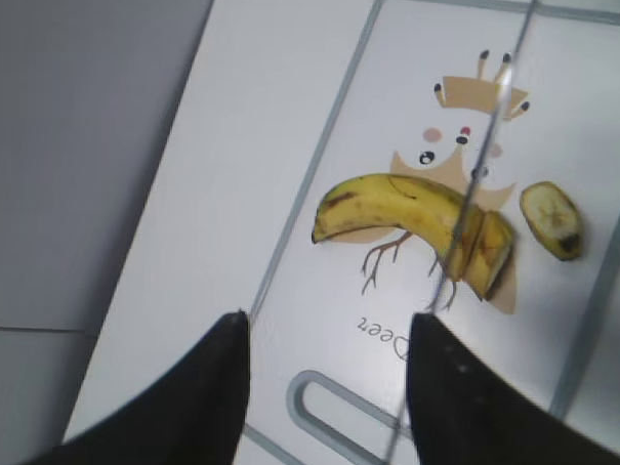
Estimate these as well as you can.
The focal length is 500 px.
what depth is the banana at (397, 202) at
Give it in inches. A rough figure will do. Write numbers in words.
Thirteen inches.
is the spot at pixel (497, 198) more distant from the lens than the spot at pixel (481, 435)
Yep.
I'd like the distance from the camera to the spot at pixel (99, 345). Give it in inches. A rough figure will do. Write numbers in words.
Nineteen inches.
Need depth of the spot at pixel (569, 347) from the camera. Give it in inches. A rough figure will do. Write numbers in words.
Twelve inches.
